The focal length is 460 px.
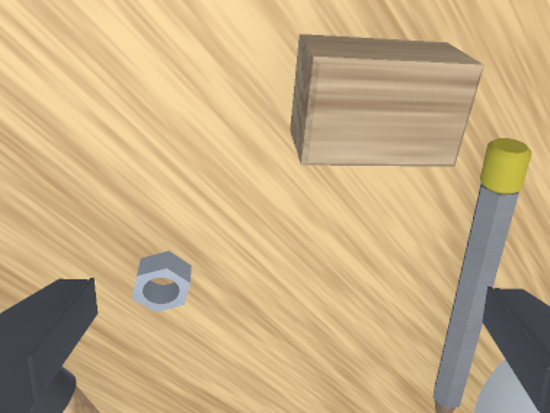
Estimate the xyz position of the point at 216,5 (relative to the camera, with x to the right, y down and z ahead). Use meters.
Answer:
(-0.012, -0.039, 0.088)

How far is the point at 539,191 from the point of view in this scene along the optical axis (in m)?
0.123

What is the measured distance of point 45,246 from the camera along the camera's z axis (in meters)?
0.115

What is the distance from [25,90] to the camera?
0.306 feet

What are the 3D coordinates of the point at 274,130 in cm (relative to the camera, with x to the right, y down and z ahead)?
(0.0, -1.8, 10.4)

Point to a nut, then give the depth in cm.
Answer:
[159,291], 12.4 cm

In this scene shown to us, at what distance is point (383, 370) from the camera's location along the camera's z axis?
0.518ft

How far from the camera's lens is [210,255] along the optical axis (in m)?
0.123

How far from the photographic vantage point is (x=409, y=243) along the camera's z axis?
12.8cm

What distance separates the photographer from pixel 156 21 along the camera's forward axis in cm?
8.8

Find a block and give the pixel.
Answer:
(380,101)

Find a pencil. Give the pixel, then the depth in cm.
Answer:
(479, 266), 12.4 cm

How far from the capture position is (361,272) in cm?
13.2

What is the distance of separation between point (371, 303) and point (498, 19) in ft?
0.275
